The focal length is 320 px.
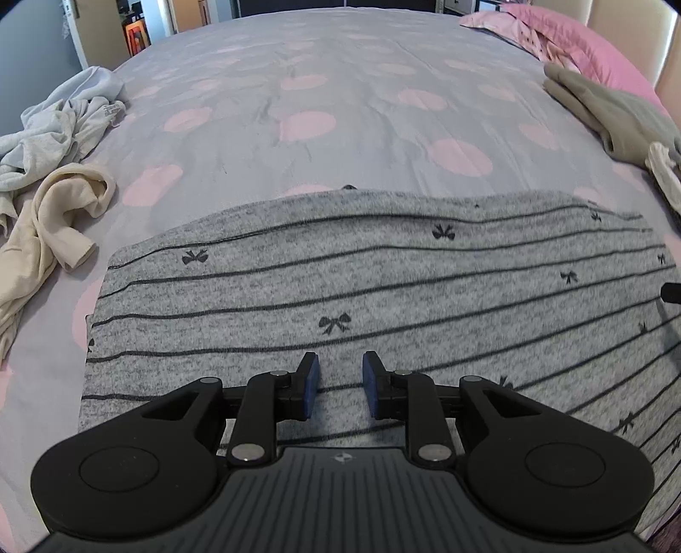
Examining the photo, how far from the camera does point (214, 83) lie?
0.442m

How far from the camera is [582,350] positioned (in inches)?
6.39

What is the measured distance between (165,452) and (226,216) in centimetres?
18.3

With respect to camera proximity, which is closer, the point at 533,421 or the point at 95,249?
the point at 533,421

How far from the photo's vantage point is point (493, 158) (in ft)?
1.002

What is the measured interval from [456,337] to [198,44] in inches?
41.72

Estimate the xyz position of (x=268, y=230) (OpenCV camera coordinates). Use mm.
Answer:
(-48, -38, 201)

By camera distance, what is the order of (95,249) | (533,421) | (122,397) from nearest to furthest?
(533,421), (122,397), (95,249)

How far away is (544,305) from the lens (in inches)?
7.19

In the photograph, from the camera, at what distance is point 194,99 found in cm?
40.7

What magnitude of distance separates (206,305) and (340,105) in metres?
0.318

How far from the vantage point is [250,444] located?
0.064 metres

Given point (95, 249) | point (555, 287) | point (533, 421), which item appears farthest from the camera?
point (95, 249)

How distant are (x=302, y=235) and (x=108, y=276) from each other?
0.156m

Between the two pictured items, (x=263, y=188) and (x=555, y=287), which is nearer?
(x=555, y=287)

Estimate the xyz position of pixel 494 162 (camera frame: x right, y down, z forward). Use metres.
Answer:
(0.167, -0.138, 0.301)

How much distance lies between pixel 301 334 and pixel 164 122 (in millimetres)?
409

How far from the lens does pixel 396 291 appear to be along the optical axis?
0.185 m

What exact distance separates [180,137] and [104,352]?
0.978ft

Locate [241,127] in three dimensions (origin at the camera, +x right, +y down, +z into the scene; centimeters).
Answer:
(-12.2, -19.5, 33.7)

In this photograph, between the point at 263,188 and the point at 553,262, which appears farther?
the point at 263,188

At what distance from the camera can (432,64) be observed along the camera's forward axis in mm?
486

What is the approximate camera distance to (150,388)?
0.495 feet
